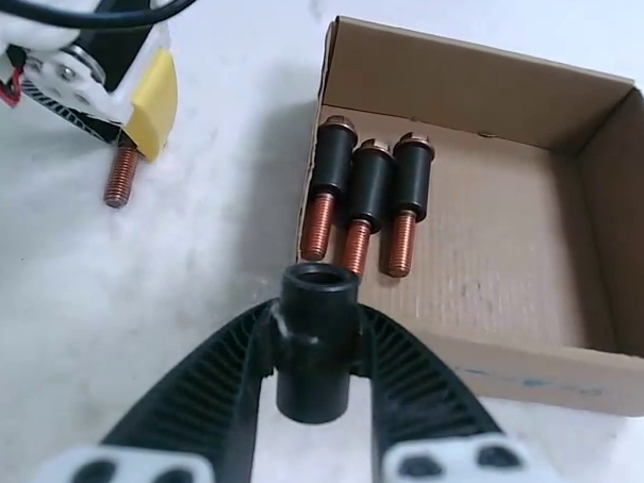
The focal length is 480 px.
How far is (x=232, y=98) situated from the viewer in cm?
24.3

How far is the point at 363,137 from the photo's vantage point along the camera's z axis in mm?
238

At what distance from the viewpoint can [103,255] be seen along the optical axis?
191mm

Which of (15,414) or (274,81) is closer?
(15,414)

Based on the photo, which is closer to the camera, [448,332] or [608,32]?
[448,332]

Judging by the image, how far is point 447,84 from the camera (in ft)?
0.747

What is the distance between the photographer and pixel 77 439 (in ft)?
0.517

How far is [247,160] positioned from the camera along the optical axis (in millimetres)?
225

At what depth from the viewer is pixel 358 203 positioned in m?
0.201

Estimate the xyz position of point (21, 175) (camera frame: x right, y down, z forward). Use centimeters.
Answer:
(-12.5, -2.8, 20.5)

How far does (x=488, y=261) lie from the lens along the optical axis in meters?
0.213

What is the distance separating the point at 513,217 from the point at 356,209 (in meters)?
0.082

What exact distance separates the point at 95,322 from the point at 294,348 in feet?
0.310

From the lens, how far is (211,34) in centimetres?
26.6

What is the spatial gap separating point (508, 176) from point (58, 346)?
210 millimetres

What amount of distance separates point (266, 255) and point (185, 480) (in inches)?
5.22

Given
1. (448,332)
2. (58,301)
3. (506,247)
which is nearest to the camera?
(448,332)

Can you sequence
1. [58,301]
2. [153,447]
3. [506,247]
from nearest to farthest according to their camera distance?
[153,447]
[58,301]
[506,247]

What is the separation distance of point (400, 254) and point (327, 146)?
0.191 feet

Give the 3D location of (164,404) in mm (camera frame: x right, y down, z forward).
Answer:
(-30, 31, 92)

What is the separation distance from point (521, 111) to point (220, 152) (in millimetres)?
147

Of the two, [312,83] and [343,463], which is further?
[312,83]

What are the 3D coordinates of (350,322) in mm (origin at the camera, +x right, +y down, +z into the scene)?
(7, 21, 123)
